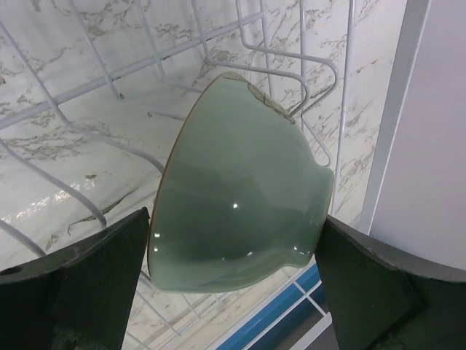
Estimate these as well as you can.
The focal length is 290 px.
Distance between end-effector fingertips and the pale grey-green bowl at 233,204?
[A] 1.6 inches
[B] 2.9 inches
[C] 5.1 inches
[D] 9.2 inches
[A] 1.6 inches
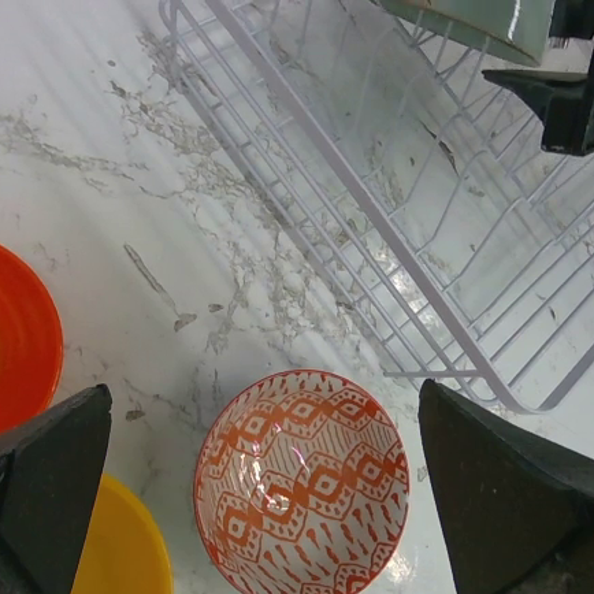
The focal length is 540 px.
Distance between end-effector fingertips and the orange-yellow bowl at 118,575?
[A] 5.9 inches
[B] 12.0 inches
[A] 5.9 inches
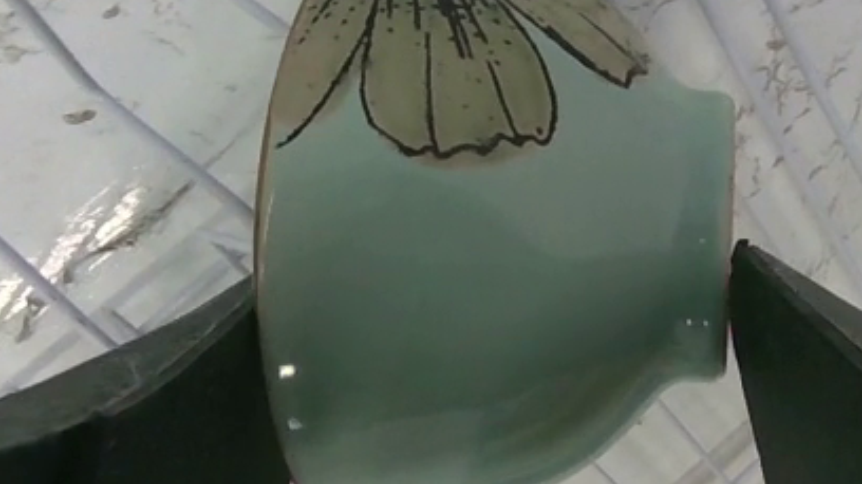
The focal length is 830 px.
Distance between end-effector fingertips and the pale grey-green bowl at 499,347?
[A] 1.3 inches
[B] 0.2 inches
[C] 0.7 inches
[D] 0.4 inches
[A] 1.3 inches
